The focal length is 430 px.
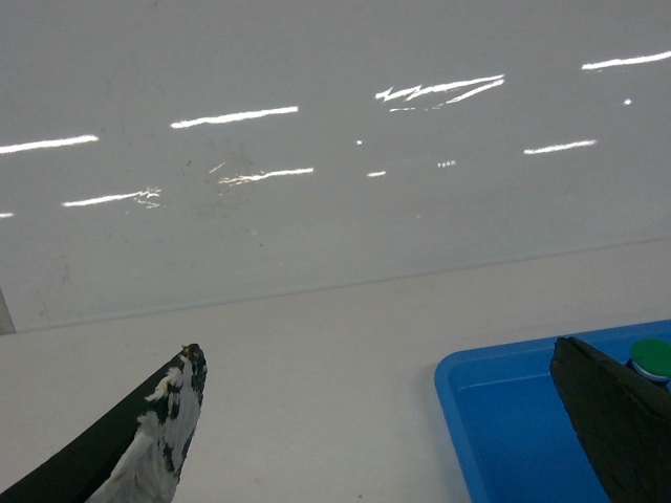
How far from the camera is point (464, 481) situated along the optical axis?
1.059 feet

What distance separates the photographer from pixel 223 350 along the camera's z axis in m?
0.505

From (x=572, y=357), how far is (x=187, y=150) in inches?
20.81

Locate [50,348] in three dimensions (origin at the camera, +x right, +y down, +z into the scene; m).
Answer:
(-0.375, 0.110, 0.538)

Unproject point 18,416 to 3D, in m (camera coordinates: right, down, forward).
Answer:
(-0.355, 0.169, 0.460)

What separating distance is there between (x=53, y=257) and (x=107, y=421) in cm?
58.9

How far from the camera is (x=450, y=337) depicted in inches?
18.91

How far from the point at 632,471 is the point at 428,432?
1.102ft

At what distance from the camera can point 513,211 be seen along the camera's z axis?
57.2cm

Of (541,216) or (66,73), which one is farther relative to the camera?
(541,216)

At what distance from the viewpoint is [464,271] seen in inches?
22.52

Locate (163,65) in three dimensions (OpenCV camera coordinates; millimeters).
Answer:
(-215, -236, 501)

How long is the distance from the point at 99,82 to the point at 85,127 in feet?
0.187

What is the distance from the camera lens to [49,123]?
20.11 inches

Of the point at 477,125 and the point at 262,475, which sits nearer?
the point at 262,475

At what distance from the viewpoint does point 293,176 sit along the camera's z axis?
0.546 metres

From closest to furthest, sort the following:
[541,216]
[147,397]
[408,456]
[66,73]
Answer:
1. [147,397]
2. [408,456]
3. [66,73]
4. [541,216]

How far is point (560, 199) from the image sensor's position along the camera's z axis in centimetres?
57.2

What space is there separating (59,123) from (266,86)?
10.10 inches

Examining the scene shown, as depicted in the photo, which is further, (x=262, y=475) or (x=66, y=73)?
(x=66, y=73)

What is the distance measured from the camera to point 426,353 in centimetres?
46.5

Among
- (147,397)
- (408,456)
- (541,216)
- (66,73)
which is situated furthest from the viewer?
(541,216)

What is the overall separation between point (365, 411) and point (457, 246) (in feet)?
0.895
